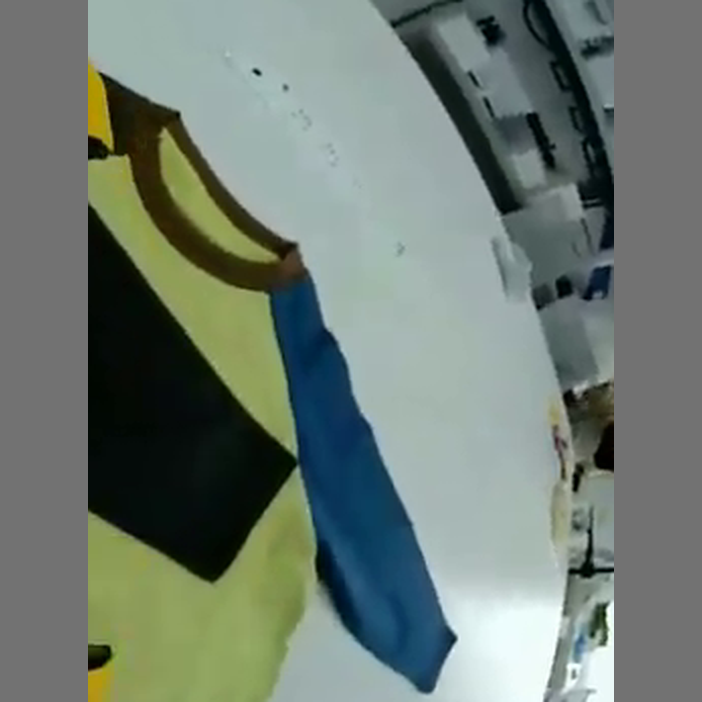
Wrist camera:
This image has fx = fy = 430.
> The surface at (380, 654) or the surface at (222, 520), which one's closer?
The surface at (222, 520).
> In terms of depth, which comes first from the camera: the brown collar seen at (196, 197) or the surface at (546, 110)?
The brown collar seen at (196, 197).
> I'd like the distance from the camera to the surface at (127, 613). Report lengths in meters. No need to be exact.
Roughly 0.14m.
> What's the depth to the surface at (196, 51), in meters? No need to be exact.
Roughly 0.24m.
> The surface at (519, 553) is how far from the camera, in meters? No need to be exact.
Roughly 0.71m.
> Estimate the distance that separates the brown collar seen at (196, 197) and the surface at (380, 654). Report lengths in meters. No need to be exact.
Roughly 0.37m.
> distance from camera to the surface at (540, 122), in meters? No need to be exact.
Roughly 2.17m.
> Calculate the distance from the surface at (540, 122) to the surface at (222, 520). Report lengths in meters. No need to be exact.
Roughly 2.76m.
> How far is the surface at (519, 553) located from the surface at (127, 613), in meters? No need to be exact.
Roughly 0.76m.
